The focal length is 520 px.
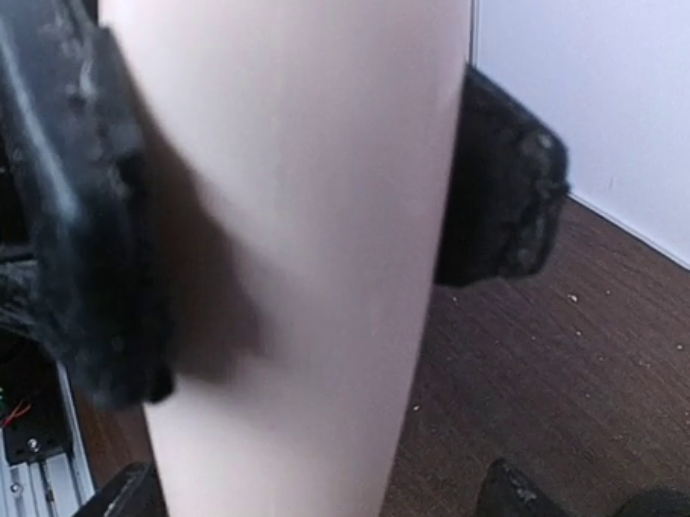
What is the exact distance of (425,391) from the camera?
0.47 meters

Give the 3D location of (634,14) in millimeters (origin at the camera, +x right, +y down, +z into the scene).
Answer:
(380, -303, 539)

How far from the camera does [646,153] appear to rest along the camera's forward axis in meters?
0.61

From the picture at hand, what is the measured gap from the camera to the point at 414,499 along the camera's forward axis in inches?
15.10

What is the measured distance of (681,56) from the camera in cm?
51.0

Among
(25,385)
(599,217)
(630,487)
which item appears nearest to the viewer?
(630,487)

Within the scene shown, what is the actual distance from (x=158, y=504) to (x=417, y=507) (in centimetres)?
33.8

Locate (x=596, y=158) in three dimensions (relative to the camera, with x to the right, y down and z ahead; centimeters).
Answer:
(37.2, -14.0, 68.5)

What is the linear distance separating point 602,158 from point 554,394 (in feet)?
1.29

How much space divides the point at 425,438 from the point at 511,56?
0.61 meters

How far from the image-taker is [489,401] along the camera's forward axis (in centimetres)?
45.7

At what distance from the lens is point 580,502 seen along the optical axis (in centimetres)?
36.6

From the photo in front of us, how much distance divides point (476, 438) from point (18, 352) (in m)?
0.43

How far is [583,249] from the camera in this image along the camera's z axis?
2.035ft

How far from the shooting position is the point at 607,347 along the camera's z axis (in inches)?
19.37

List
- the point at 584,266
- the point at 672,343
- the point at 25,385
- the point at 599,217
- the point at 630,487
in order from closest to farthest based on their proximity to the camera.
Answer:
the point at 630,487 < the point at 25,385 < the point at 672,343 < the point at 584,266 < the point at 599,217

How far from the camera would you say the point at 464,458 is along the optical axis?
411mm

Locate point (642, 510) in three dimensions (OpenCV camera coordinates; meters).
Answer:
(0.240, 0.205, 0.335)

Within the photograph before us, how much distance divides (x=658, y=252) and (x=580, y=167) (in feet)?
0.61

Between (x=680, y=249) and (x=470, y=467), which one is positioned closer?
(x=470, y=467)

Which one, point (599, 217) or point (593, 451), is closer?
point (593, 451)

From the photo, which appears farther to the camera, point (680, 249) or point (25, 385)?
point (680, 249)

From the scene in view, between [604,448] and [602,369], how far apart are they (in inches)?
3.73
